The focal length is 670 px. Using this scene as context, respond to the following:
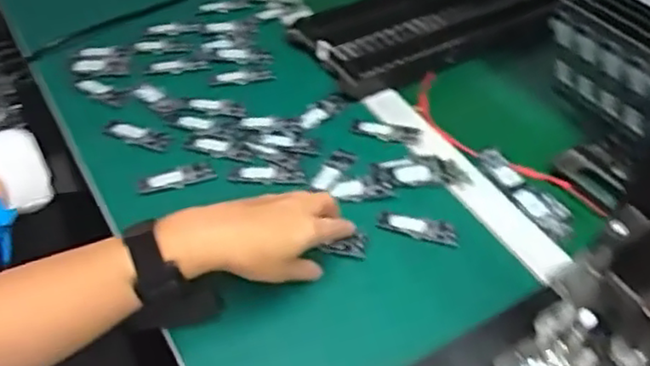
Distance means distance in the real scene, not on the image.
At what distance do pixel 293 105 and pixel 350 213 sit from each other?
0.536 feet

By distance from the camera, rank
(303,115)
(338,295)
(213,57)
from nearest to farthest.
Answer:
1. (338,295)
2. (303,115)
3. (213,57)

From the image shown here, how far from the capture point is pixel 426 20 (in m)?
0.86

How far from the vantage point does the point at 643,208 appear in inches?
14.27

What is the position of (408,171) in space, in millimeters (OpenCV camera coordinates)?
(84, -11, 666)

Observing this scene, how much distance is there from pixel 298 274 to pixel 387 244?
10.4 cm

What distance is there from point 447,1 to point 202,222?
1.786ft

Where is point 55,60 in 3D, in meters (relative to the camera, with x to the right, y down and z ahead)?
(-0.314, -0.144, 0.778)

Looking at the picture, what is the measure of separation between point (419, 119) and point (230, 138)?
21.1cm

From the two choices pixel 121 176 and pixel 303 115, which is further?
pixel 303 115

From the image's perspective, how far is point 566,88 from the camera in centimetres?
74.6

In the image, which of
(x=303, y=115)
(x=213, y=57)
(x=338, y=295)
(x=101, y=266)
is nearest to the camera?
(x=101, y=266)

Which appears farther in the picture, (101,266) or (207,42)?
(207,42)

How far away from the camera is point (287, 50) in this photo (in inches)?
32.19

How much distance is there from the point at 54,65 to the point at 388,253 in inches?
18.02

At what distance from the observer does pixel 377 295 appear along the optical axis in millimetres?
575

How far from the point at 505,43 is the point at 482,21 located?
0.134ft

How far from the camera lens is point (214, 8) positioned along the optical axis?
35.10 inches

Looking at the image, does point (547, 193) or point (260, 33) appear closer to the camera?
point (547, 193)

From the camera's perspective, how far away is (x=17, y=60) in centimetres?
112.1

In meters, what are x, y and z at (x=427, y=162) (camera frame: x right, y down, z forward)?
(0.104, -0.021, 0.673)

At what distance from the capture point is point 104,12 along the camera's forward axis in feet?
2.71

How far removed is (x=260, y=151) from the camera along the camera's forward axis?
2.243ft
